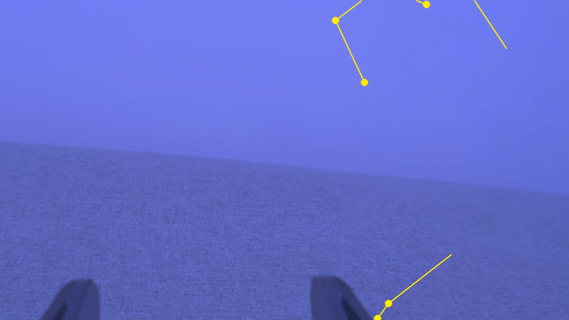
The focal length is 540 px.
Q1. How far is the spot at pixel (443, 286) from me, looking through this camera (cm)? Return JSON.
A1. {"answer_cm": 33.2}

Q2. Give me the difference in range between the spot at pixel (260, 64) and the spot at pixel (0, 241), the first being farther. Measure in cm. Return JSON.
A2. {"answer_cm": 34.5}

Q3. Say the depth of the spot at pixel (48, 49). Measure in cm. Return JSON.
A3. {"answer_cm": 60.2}

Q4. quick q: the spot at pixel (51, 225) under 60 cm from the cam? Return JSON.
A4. {"answer": true}

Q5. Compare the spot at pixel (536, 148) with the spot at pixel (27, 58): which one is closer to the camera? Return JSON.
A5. {"answer": "spot at pixel (27, 58)"}

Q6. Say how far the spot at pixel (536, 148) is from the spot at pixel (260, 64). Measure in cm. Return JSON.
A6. {"answer_cm": 39.4}

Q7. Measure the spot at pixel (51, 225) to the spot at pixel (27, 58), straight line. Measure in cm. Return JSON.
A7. {"answer_cm": 35.1}

